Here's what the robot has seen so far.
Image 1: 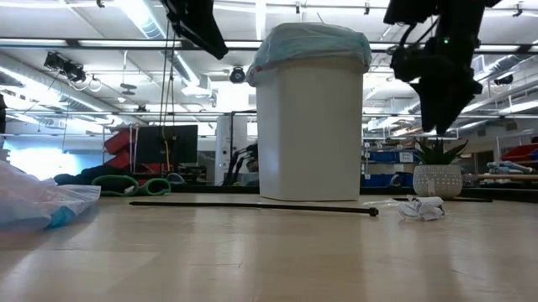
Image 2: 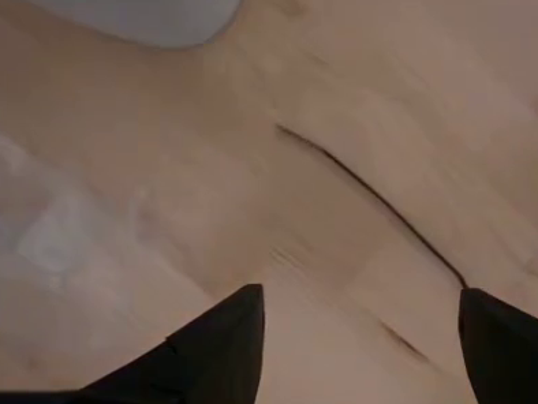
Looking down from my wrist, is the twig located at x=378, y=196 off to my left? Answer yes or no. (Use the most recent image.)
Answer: no
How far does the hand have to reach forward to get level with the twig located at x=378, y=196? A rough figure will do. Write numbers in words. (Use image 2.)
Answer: thirteen centimetres
